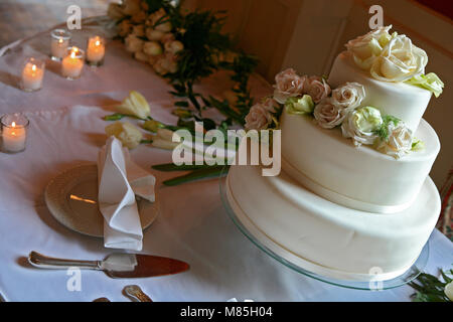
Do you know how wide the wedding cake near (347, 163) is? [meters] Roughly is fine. 0.3 metres.
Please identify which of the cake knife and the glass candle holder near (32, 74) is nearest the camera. The cake knife.
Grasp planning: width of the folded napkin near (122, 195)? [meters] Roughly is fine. 0.1 metres.
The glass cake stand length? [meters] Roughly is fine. 0.3 metres.
